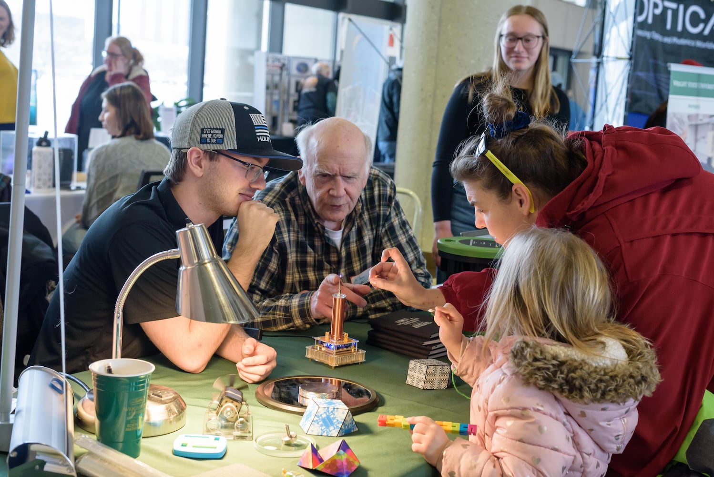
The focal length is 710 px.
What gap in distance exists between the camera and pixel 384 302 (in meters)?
2.54

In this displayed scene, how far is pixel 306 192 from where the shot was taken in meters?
2.68

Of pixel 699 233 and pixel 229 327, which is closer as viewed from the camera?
pixel 699 233

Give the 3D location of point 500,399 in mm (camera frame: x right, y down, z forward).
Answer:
(267, 300, 1313)

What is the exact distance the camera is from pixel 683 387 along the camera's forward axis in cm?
144

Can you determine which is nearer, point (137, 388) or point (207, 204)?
point (137, 388)

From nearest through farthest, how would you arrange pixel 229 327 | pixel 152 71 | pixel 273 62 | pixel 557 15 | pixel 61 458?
pixel 61 458 < pixel 229 327 < pixel 273 62 < pixel 152 71 < pixel 557 15

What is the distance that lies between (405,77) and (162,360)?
4.98 m

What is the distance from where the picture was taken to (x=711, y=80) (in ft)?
18.7

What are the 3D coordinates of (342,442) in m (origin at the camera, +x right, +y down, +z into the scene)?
(-0.03, 0.37, 1.30)

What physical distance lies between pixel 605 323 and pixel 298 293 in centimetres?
124

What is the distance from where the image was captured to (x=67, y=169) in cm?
514

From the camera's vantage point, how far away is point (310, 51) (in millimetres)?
10344

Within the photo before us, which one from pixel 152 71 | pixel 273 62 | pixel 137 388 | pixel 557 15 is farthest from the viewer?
pixel 557 15

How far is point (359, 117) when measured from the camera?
7145 mm

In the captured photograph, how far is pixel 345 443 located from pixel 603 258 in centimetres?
65

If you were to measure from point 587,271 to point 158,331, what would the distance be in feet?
3.38

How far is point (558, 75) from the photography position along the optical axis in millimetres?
12047

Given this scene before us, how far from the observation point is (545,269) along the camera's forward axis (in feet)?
4.55

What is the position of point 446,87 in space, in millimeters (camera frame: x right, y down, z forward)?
(792, -1330, 6238)

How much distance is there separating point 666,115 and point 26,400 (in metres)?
5.50

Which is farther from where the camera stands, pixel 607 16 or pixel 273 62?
pixel 273 62

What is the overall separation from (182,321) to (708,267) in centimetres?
121
